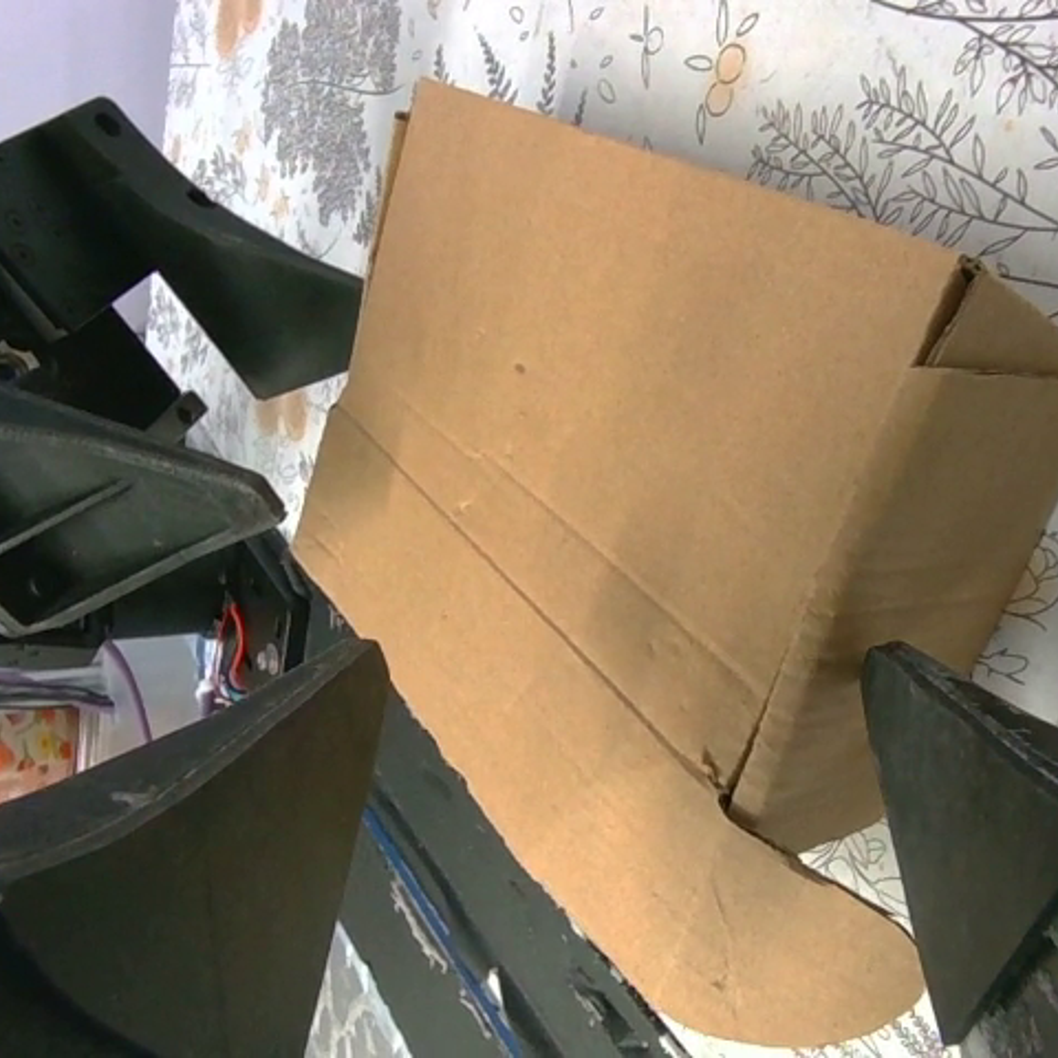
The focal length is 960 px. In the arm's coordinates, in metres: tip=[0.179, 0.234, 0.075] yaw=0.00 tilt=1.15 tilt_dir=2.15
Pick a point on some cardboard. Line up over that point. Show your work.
Cardboard: pixel (713, 424)
Spot straight below the gripper: (704, 648)
Offset right in the image ≈ 0.001 m
Offset up in the image ≈ 0.038 m
Image right, in the arm's axes = (cos(yaw), sin(yaw)) = (cos(0.00), sin(0.00)) = (1.000, 0.000)
Image up, in the arm's axes = (-sin(yaw), cos(yaw)) = (0.000, 1.000)
Move = offset right · image right + offset up · image up = 0.001 · (1.000, 0.000) + 0.038 · (0.000, 1.000) = (0.001, 0.038) m
Goal = tip + move = (0.179, 0.234) + (0.001, 0.038) = (0.180, 0.272) m
Length of the move = √(0.001² + 0.038²) = 0.038 m
Lined up before the move (within 0.02 m)? 0.038 ≥ 0.02, so no
